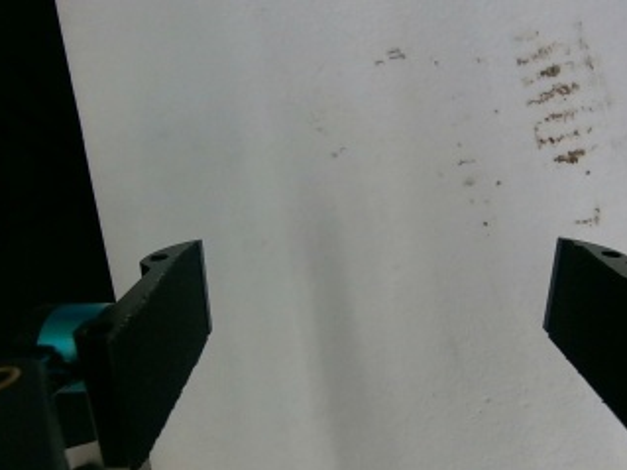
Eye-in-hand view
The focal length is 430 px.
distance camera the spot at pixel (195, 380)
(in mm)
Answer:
210mm
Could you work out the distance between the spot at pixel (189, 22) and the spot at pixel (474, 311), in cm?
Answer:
20.5cm
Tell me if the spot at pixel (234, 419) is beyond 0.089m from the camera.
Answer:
yep
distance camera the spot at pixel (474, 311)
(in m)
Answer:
0.209m
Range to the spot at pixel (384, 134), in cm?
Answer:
21.5cm
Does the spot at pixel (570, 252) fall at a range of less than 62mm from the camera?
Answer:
nope
